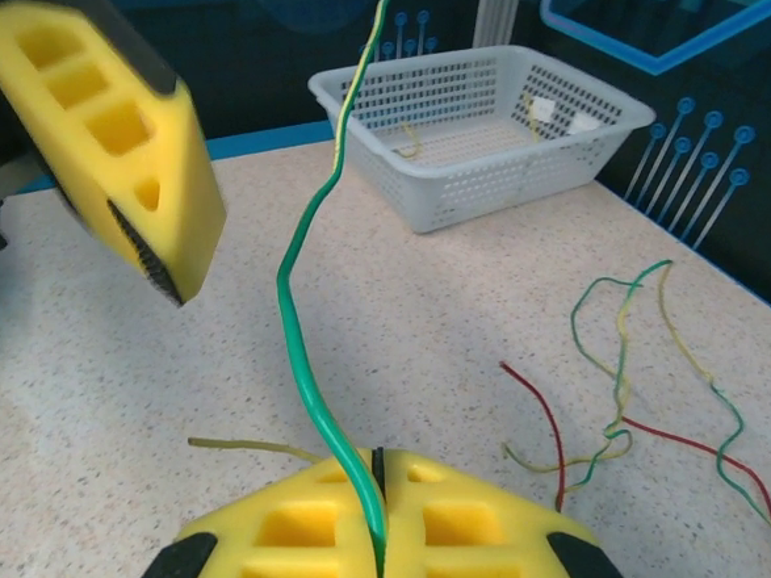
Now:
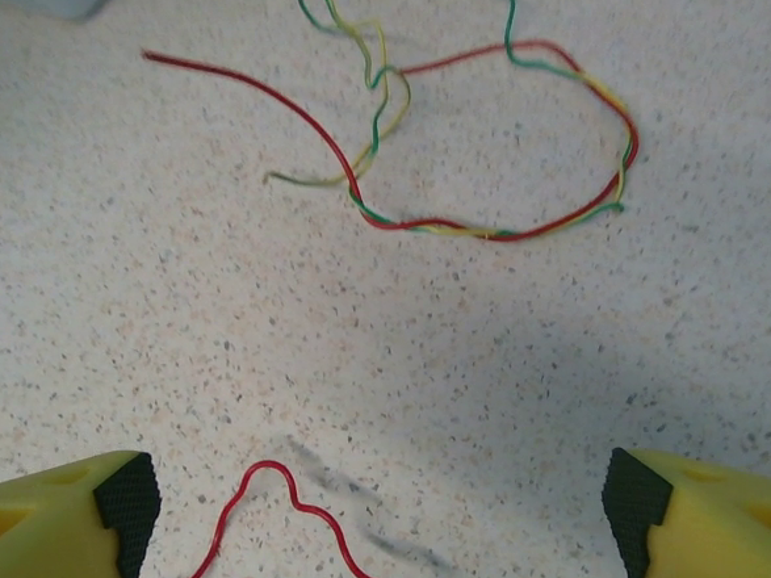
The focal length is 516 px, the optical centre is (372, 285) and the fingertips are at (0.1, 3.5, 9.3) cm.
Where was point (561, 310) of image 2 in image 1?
out of view
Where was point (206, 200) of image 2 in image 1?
[438, 418]
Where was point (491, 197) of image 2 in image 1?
[651, 570]
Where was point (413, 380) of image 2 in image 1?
out of view
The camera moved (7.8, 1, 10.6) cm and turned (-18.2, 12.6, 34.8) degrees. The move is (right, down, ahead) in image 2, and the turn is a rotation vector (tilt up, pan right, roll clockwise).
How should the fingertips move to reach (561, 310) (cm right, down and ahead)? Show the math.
Same point in image 1: out of view, so can't triangulate
Estimated depth ≈ 24.8 cm
Right of the camera = (x − centre x) × depth ÷ focal length = (561 − 372) × 24.8 ÷ 516 = 9.1 cm
Down from the camera = (y − centre y) × depth ÷ focal length = (310 − 285) × 24.8 ÷ 516 = 1.2 cm
From the fingertips = (right, down, depth) − fingertips = (9.1, 1.2, 24.8) − (0.1, 3.5, 9.3) = (9.0, -2.3, 15.5) cm
Would the fingertips close on that exact spot? no
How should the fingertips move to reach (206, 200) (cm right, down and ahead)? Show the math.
Same point in image 1: (438, 418)
Lens distortion: small
Without the rotation = (438, 418) rotated by (18.2, -12.6, -34.8) degrees = (344, 234)
Shift in x = 344 − 206 = 138 px
Pixels from centre = 344 − 372 = -28 px
Depth = (focal length × move right − pixels from centre × move ahead) ÷ shift = (516 × 7.8 − (-28) × 10.6) ÷ 138 = (4024.8 − (-296.8)) ÷ 138 = 4321.6 ÷ 138 = 31.3 cm
Right of the camera = (x − centre x) × depth ÷ focal length = (206 − 372) × 31.3 ÷ 516 = -10.1 cm
Down from the camera = (y − centre y) × depth ÷ focal length = (200 − 285) × 31.3 ÷ 516 = -5.2 cm
From the fingertips = (right, down, depth) − fingertips = (-10.1, -5.2, 31.3) − (0.1, 3.5, 9.3) = (-10.2, -8.7, 22.0) cm
Would the fingertips close on that exact spot? no
